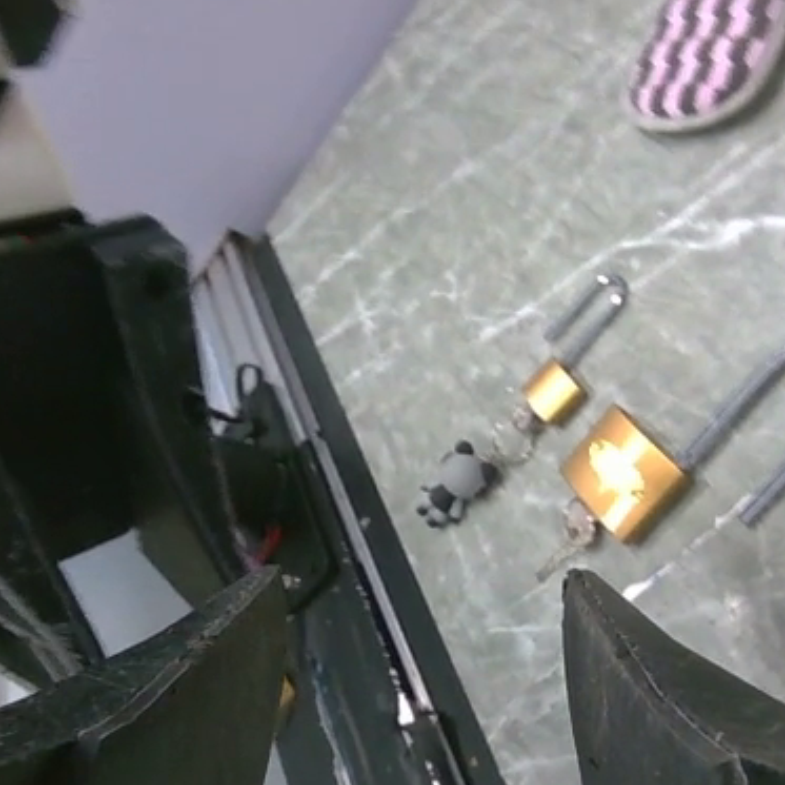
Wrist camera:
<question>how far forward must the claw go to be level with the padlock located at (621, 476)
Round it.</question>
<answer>about 7 in</answer>
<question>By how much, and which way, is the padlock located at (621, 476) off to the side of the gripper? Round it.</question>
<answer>right 3 in</answer>
